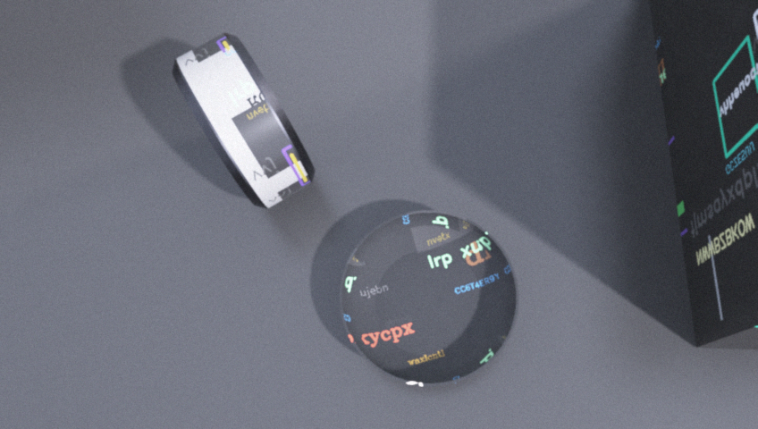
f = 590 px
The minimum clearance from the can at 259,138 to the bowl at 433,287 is 3.9 cm.
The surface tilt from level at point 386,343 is 28°.
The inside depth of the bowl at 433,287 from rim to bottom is 1.7 cm.
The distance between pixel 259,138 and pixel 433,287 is 11.3 cm.
